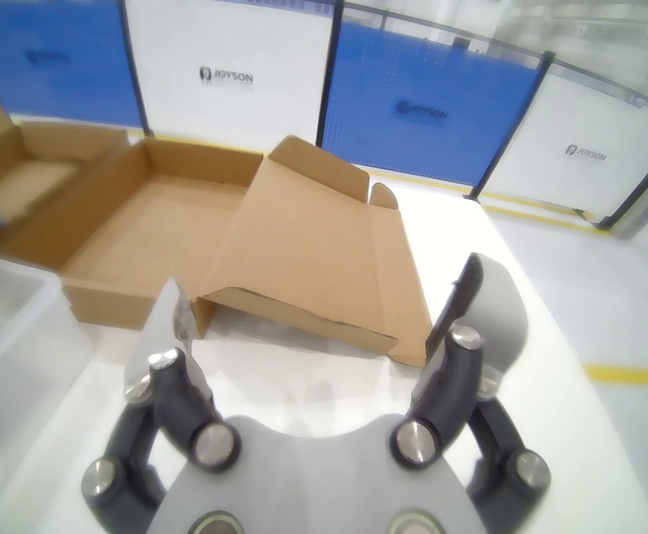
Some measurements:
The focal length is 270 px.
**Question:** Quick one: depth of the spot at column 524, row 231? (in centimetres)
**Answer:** 230.1 cm

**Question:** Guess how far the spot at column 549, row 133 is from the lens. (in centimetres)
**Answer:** 216.1 cm

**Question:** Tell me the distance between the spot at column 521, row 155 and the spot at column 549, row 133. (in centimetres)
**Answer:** 25.7 cm

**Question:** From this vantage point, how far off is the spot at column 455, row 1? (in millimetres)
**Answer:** 1628 mm

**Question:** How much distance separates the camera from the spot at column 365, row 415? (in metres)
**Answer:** 0.254 m

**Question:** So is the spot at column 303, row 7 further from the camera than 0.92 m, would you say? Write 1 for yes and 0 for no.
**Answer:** 1

